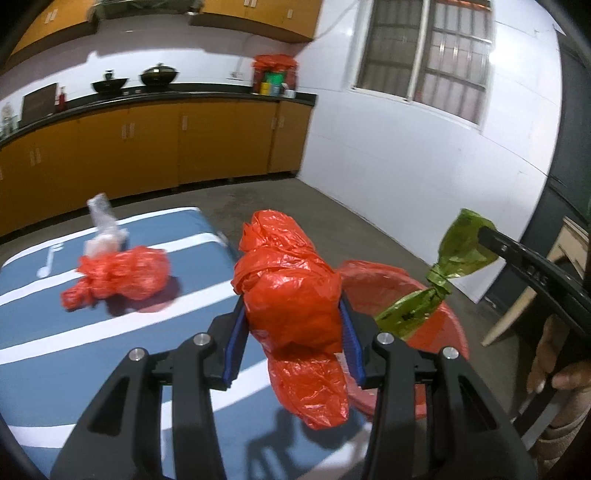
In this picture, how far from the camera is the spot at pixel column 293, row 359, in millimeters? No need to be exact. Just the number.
100

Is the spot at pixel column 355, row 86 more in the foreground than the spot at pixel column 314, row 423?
no

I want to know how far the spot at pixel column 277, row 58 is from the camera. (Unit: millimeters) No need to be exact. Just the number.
1681

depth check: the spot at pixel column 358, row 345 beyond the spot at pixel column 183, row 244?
no

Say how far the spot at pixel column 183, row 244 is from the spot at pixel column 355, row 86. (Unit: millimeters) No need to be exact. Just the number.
1900

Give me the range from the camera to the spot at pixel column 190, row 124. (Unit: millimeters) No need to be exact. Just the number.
1317

